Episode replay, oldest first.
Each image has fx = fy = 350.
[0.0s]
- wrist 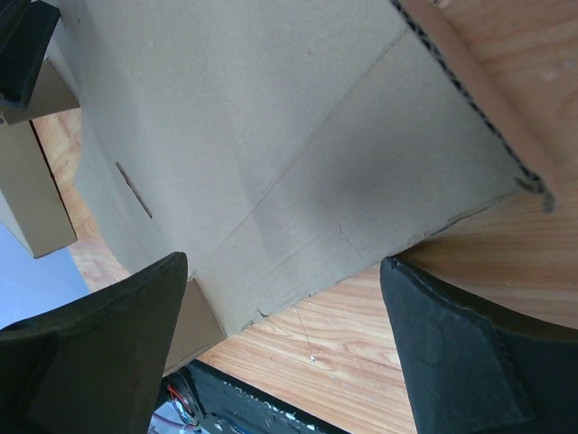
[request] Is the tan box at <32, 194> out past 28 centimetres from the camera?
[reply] yes
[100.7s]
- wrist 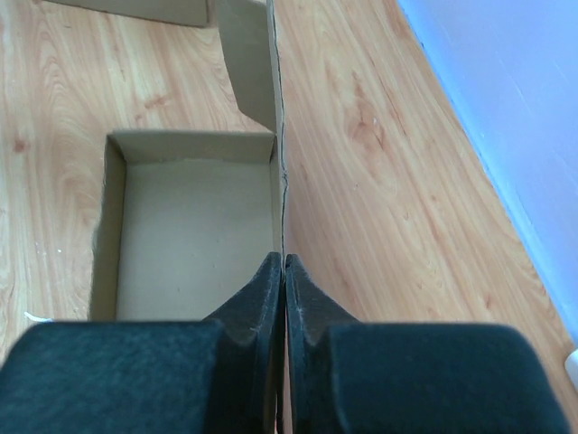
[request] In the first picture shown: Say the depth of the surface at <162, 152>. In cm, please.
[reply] 24.5 centimetres
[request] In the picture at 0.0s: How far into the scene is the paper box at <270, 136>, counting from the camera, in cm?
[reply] 16.7 centimetres
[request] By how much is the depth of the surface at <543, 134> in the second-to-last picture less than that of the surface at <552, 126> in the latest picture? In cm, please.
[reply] 32.5 centimetres
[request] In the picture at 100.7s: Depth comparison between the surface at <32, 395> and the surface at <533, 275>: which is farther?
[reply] the surface at <533, 275>
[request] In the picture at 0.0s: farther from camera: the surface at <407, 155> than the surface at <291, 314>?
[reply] no
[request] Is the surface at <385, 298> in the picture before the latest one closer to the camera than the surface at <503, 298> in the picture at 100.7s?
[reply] yes
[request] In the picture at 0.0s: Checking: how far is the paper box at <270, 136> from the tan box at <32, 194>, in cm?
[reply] 46.2 centimetres
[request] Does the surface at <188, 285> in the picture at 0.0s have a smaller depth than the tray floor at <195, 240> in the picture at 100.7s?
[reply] yes
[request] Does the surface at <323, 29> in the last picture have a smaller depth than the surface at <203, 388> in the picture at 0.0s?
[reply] no
